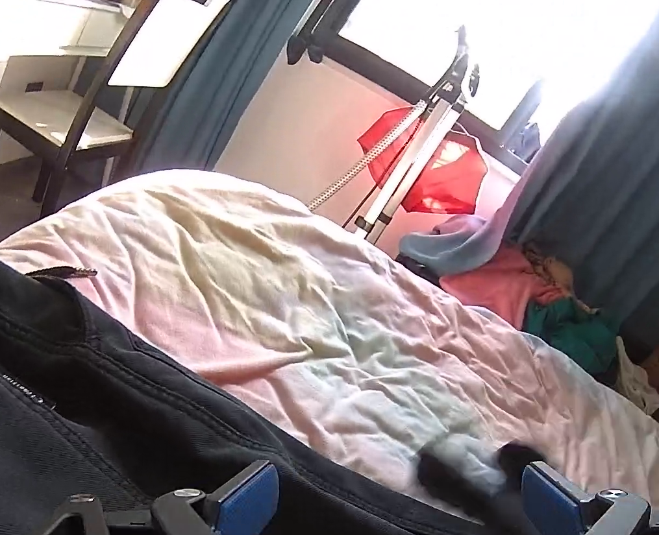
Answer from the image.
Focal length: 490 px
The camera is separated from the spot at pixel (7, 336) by ten inches.
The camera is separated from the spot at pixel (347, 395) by eighteen inches.
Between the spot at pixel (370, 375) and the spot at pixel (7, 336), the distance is fourteen inches.
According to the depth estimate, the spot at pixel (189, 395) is eleven inches from the camera.
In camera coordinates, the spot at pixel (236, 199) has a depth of twenty-five inches.
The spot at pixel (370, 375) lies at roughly twenty inches from the camera.
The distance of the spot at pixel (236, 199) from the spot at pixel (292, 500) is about eighteen inches.
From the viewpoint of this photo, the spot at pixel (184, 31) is forty-nine inches away.
